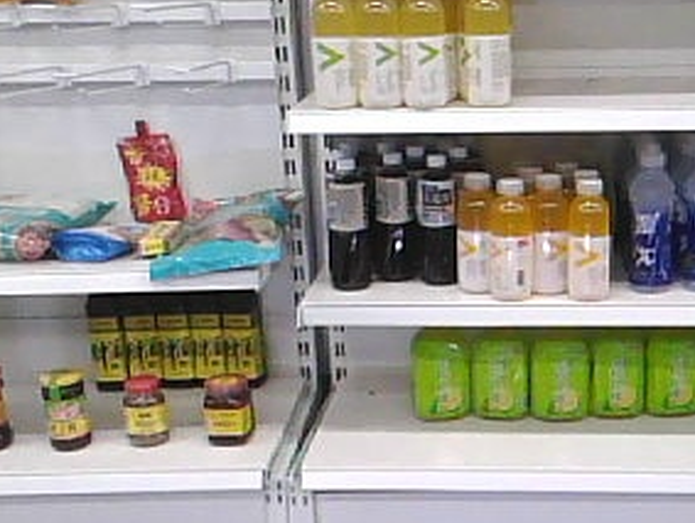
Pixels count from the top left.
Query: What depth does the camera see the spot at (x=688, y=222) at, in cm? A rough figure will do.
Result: 187 cm
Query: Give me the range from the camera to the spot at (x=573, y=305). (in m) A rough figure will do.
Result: 1.87 m
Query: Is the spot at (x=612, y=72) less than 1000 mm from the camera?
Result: no
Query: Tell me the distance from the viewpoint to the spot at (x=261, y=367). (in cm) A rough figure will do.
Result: 223 cm
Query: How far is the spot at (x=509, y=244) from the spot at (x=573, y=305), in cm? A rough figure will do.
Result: 14 cm
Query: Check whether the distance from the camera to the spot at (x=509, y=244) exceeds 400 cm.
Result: no
